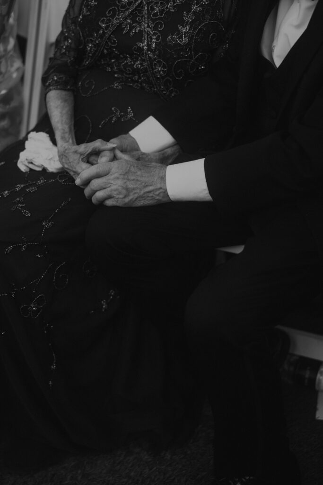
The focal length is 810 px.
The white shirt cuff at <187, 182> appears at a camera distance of 160 cm.
